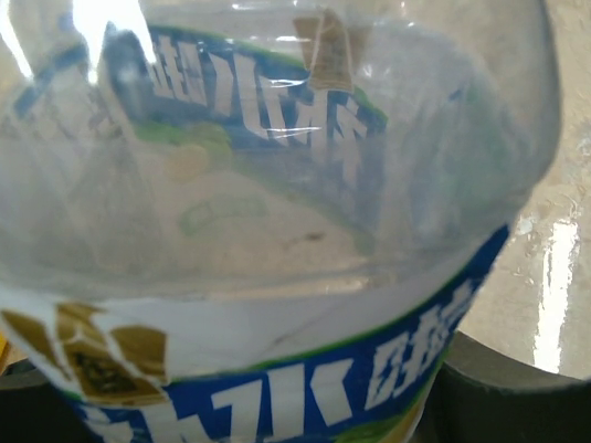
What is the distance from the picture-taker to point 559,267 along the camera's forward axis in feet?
0.852

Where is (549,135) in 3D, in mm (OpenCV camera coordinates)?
(179, -61, 295)

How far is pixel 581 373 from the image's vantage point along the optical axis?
9.23 inches

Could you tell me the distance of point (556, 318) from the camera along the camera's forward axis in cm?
24.9

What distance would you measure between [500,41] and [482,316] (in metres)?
0.200

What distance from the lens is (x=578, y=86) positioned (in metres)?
0.308

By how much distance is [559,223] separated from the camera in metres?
0.271

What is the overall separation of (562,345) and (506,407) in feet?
0.761

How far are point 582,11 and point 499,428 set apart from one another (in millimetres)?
397

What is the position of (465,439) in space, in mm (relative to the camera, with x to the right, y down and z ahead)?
(28, 35, 69)

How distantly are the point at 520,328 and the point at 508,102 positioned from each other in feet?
0.498

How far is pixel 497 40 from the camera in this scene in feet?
1.009

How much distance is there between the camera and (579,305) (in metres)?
0.249

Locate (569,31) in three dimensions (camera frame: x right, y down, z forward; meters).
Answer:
(0.218, -0.151, 0.329)

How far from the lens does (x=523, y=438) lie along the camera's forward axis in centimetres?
5.3

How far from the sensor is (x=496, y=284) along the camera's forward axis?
265 millimetres
